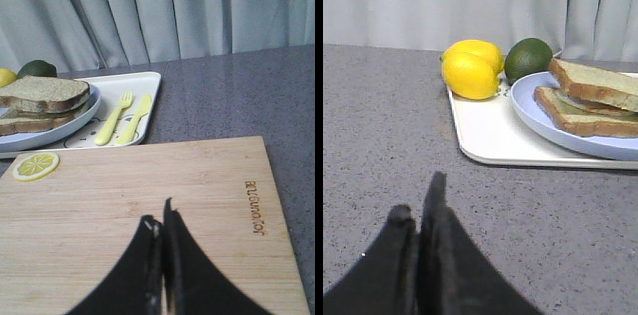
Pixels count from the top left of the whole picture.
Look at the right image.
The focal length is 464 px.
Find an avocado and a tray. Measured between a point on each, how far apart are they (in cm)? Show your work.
Avocado: at (527, 58), depth ≈ 66.6 cm
Tray: at (488, 132), depth ≈ 57.3 cm
Offset in the image plane ≈ 12.6 cm
Depth offset = 66.6 - 57.3 = 9.3 cm
Straight-line distance = √(offset in the image plane² + depth offset²) = √(12.6² + 9.3²) = 15.7 cm
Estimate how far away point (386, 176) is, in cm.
47.7
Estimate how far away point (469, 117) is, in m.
0.604
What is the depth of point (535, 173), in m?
0.503
